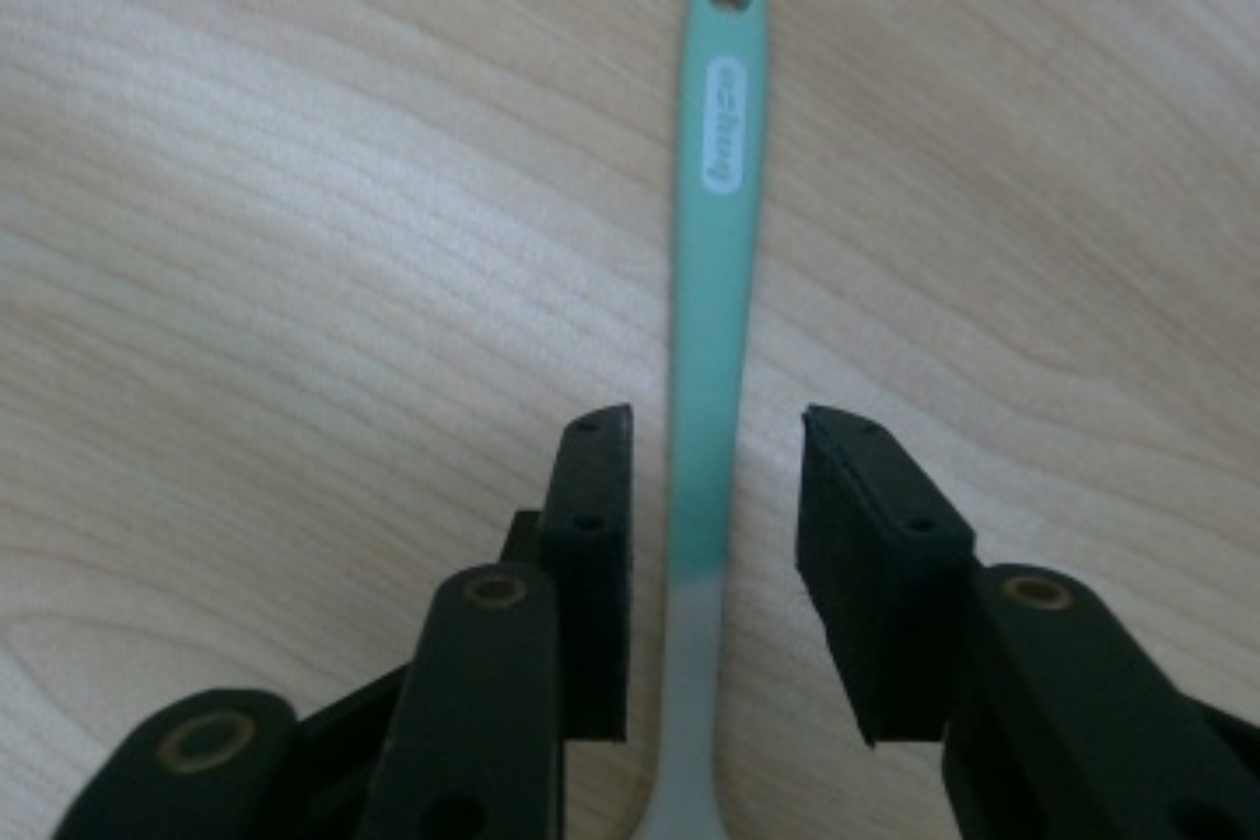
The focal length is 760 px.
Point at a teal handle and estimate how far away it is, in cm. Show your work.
Location: (722, 68)
Edge pixels: (676, 288), (746, 291)
Size in pixels = sqrt((746 - 676)^2 + (291 - 288)^2) = 70 px
Actual size: about 1.2 cm
Depth = focal length * actual size / size in pixels = 760 * 1.2 / 70 = 13.0 cm
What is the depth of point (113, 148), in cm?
12.8
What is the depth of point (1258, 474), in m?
0.14
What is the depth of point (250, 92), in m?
0.13
